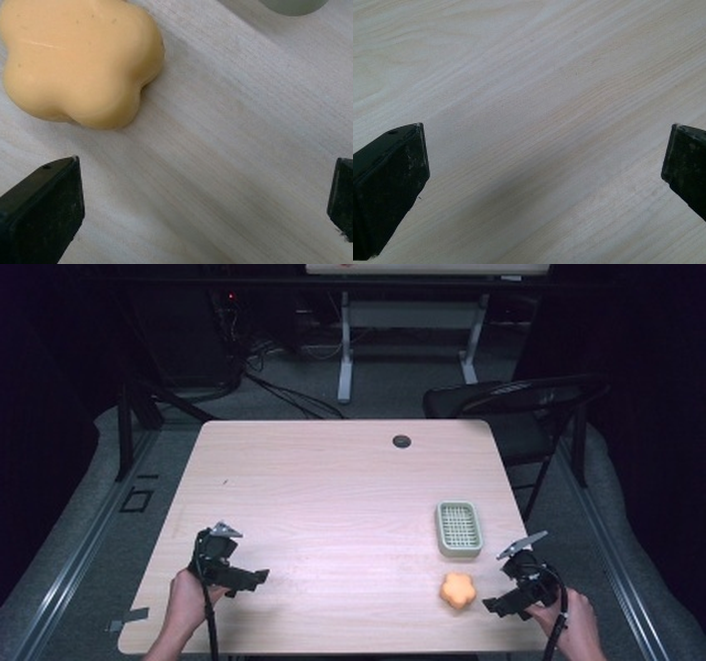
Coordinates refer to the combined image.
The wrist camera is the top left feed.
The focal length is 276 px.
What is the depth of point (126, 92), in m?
0.11
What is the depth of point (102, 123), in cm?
10.6
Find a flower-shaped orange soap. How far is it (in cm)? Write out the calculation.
Position in the image: (80, 61)
Endpoints: (5, 64), (163, 64)
Apparent size = 163 - 5 = 158 px
True size: about 6.0 cm
Distance = focal length * true size / apparent size = 276 * 6.0 / 158 = 10.5 cm
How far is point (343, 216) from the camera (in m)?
0.08
